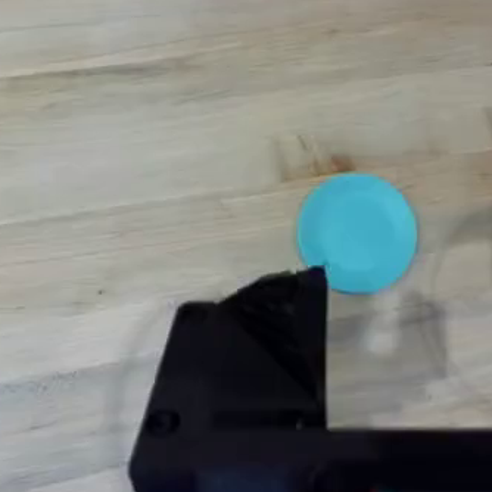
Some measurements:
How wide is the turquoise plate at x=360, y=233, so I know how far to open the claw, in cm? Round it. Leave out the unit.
11
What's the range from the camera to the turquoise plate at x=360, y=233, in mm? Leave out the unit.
512
